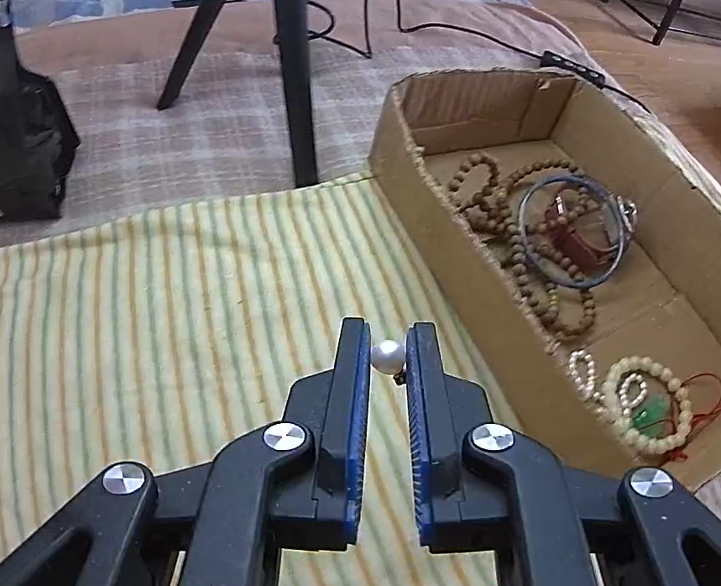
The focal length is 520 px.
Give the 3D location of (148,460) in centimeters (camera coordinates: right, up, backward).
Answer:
(-8.9, -7.4, -20.0)

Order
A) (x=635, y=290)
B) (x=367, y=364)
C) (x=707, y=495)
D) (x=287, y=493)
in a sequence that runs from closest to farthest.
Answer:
(x=287, y=493) < (x=367, y=364) < (x=707, y=495) < (x=635, y=290)

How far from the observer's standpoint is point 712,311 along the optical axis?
11.02 inches

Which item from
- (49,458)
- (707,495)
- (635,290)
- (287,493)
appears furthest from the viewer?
(635,290)

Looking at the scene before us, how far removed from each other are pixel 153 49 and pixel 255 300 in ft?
0.836

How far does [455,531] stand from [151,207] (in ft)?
0.858

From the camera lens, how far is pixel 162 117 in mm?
325

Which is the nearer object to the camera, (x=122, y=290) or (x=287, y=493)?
(x=287, y=493)

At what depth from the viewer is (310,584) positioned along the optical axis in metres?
0.184

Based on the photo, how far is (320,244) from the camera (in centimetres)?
28.2

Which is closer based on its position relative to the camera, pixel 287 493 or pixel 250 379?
pixel 287 493

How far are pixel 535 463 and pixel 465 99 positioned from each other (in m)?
0.285

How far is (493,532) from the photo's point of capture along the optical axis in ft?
0.234

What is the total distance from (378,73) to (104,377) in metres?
0.313

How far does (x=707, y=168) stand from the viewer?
3.392 feet

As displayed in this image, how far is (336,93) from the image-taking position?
1.213ft

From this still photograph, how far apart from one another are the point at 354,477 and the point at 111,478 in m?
0.038

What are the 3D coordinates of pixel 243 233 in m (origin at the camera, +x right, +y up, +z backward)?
(-0.063, 0.031, -0.275)

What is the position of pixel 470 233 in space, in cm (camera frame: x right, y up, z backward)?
(4.7, 2.5, -21.7)

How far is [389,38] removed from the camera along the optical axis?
0.434 m

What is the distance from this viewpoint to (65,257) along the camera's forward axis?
245 mm

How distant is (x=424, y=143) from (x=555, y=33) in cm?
34.0

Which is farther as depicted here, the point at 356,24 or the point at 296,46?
the point at 356,24
